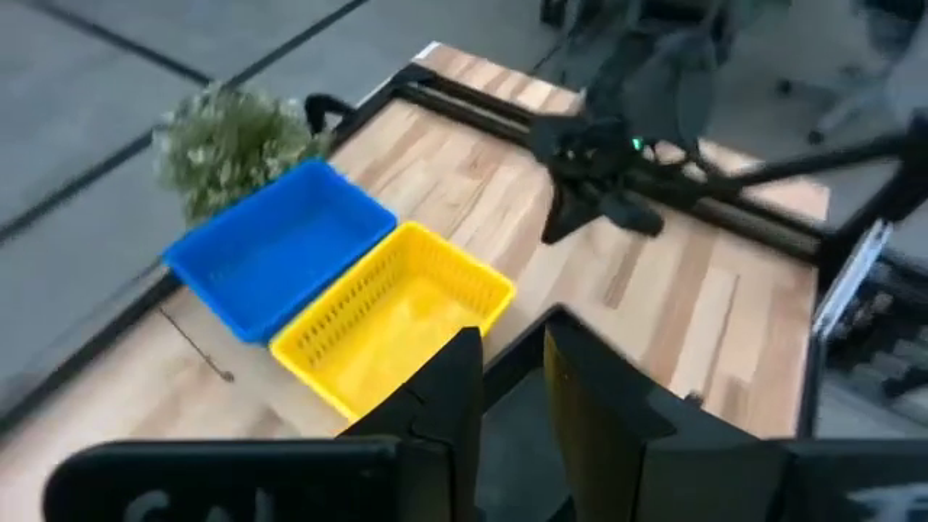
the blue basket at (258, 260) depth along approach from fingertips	304 mm
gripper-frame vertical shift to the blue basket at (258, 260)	down by 85 mm
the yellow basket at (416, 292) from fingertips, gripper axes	left by 57 mm, then down by 110 mm, then forward by 291 mm
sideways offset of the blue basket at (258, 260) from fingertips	left by 201 mm
